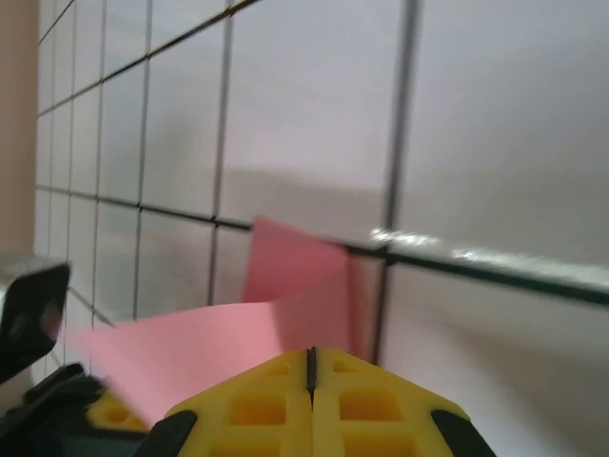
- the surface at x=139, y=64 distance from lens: 260 millimetres
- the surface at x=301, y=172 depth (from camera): 141 millimetres
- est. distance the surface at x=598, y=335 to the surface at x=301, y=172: 99 millimetres
